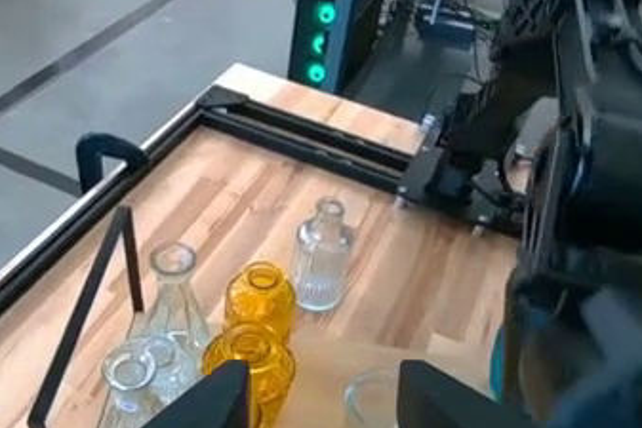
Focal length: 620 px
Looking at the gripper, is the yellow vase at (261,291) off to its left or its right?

Left

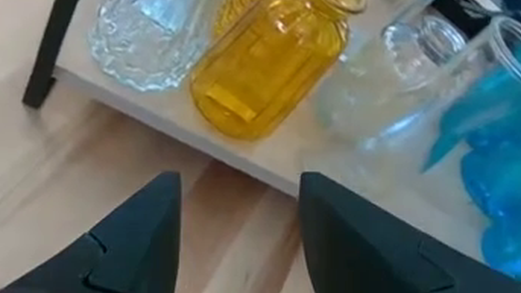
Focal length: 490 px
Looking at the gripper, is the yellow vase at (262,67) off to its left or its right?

Right

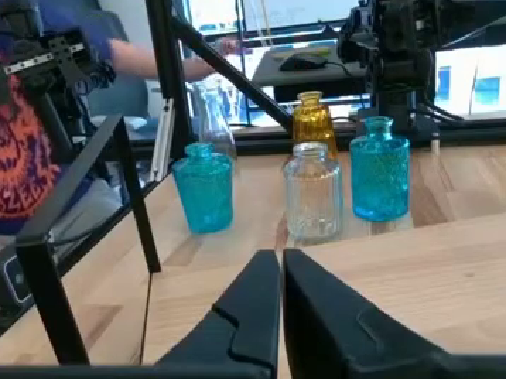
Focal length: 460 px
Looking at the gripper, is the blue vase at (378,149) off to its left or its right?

Right

